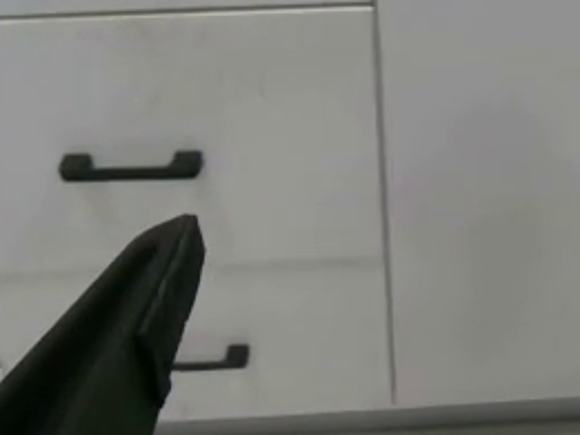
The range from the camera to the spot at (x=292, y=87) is 549mm.
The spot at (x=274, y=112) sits 562mm from the camera.
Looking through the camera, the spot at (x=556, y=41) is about 506mm away.
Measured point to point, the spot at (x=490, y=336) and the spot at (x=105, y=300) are 617mm apart.
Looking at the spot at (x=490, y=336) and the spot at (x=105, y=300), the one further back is the spot at (x=490, y=336).
